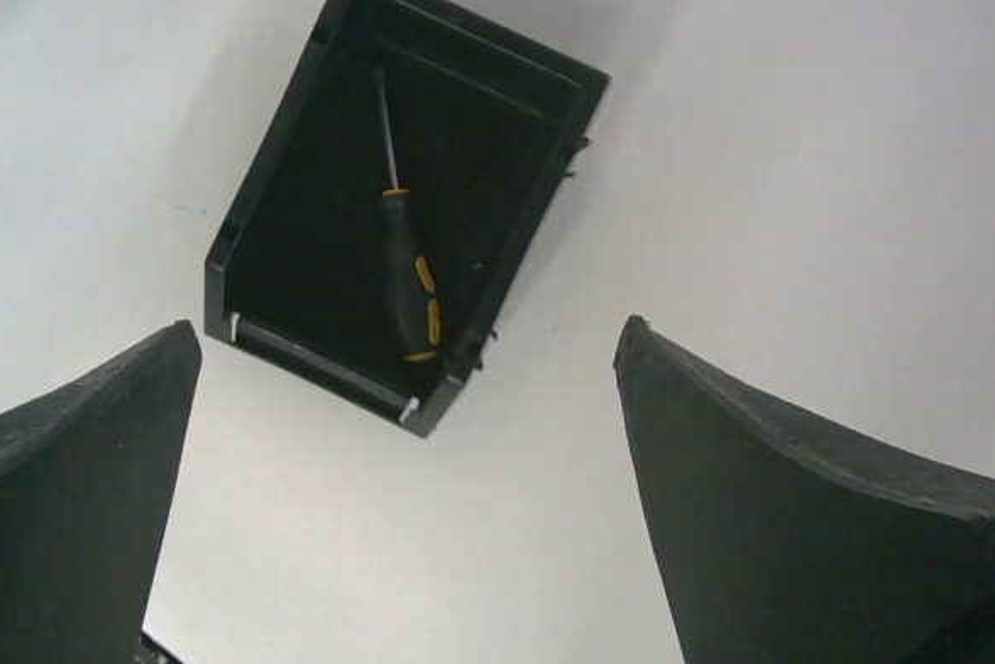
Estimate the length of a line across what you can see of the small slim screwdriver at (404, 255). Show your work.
Real span ≈ 14.5 cm
Opposite edges: (376, 68), (421, 361)
Span in the image = √((421 − 376)² + (361 − 68)²) = 296 px
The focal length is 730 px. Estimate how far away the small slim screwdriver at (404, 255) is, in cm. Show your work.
Distance from the camera = focal length × real span ÷ span in the image = 730 × 14.5 ÷ 296 = 35.8 cm
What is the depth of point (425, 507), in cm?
37.9
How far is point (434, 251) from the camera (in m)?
0.369
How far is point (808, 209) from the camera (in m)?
0.366
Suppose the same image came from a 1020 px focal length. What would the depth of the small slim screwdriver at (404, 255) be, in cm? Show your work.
Distance from the camera = focal length × real span ÷ span in the image = 1020 × 14.5 ÷ 296 = 50.0 cm
